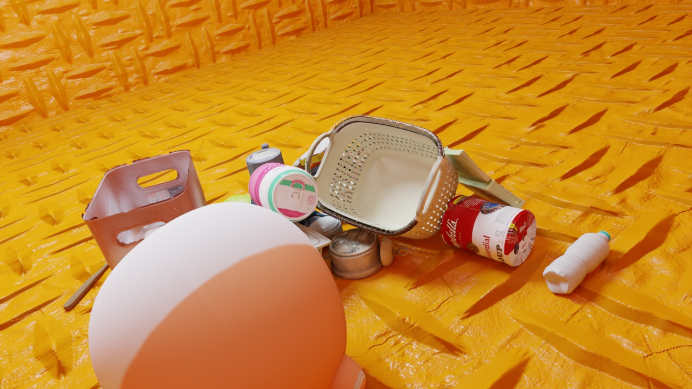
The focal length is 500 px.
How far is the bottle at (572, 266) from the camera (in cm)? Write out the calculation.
Endpoints: (607, 232), (549, 290)
True size ≈ 11.6 cm
Size in the image = sqrt((607 - 549)^2 + (290 - 232)^2) = 82 px
Depth = focal length * true size / size in the image = 500 * 11.6 / 82 = 70.7 cm
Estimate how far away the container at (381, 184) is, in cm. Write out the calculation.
Endpoints: (305, 170), (455, 170)
True size ≈ 25.3 cm
Size in the image = 455 - 305 = 150 px
Depth = focal length * true size / size in the image = 500 * 25.3 / 150 = 84.3 cm
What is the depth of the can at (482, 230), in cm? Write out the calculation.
Endpoints: (444, 211), (534, 242)
True size ≈ 14.7 cm
Size in the image = sqrt((534 - 444)^2 + (242 - 211)^2) = 95 px
Depth = focal length * true size / size in the image = 500 * 14.7 / 95 = 77.4 cm
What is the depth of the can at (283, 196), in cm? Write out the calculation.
Endpoints: (252, 174), (317, 204)
True size ≈ 12.1 cm
Size in the image = sqrt((317 - 252)^2 + (204 - 174)^2) = 72 px
Depth = focal length * true size / size in the image = 500 * 12.1 / 72 = 84.0 cm
